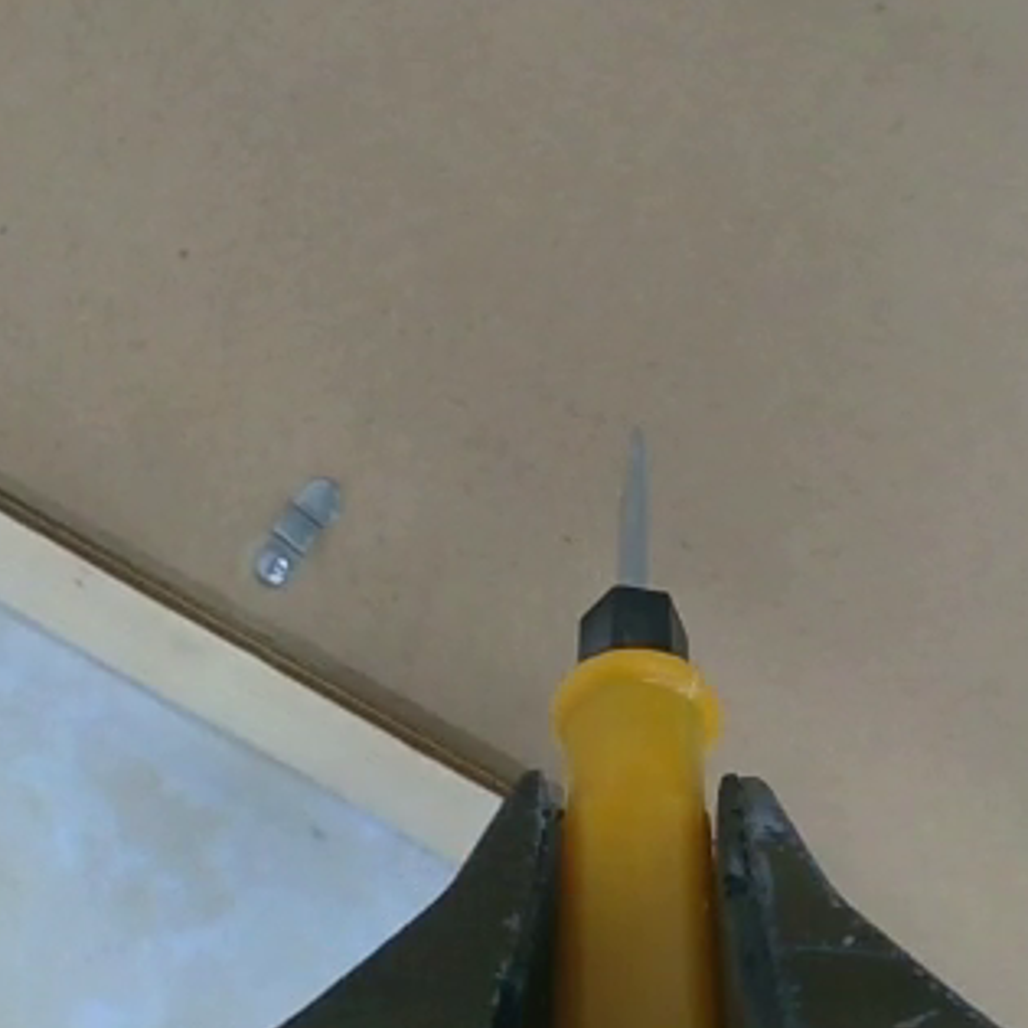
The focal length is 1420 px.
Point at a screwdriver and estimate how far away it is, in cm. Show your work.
Pixel: (634, 748)
Endpoints: (559, 889), (716, 892)
Apparent span = sqrt((716 - 559)**2 + (892 - 889)**2) = 157 px
Real span ~ 1.4 cm
Depth = focal length * real span / apparent span = 1420 * 1.4 / 157 = 12.7 cm
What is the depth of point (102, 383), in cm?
26.9
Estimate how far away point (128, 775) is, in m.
0.277
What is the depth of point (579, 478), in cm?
25.8
